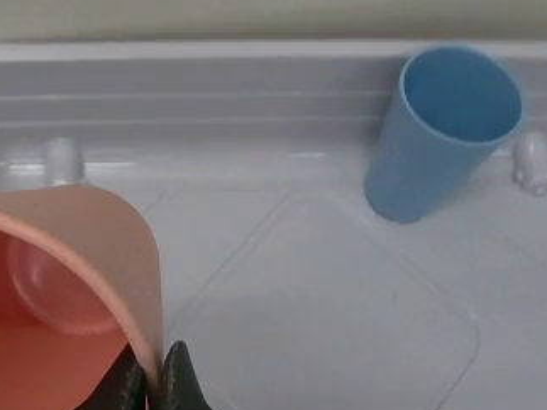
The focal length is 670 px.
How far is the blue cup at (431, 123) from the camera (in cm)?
50.1
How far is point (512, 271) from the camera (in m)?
0.550
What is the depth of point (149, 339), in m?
0.130
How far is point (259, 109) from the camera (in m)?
0.526
